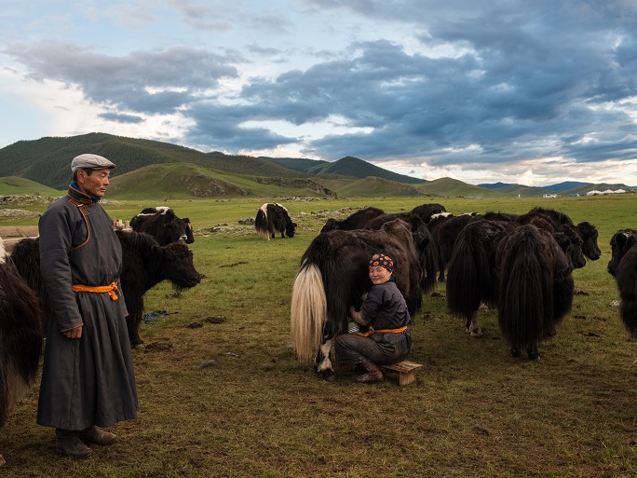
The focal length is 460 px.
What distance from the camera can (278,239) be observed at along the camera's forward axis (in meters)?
22.8

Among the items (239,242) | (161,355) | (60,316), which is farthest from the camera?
(239,242)

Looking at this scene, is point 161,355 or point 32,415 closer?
point 32,415

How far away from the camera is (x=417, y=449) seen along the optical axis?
3.85m

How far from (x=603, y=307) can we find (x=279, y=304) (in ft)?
20.8

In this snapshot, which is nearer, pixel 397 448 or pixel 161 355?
pixel 397 448

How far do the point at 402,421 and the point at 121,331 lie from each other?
2.70 m

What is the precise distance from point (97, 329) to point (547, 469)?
3.67 m

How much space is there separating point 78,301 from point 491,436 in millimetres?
3666

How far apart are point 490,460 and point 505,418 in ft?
2.79

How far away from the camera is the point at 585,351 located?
648cm

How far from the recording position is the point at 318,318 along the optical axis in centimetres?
524

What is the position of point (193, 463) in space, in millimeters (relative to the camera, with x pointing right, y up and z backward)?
(-998, -1787, -3658)

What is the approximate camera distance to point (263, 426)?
4.29 metres

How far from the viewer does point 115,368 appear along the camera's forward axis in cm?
378

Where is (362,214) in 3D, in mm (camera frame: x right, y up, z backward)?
(1187, 650, -12425)

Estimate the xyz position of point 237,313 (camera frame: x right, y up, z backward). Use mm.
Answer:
(-1588, -1451, -8954)

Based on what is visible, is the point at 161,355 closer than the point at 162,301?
Yes

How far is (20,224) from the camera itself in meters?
28.4

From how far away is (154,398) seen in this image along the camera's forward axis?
16.3 feet

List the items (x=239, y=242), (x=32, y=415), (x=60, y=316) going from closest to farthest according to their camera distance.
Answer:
1. (x=60, y=316)
2. (x=32, y=415)
3. (x=239, y=242)

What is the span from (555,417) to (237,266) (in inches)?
443

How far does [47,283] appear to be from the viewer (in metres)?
3.47
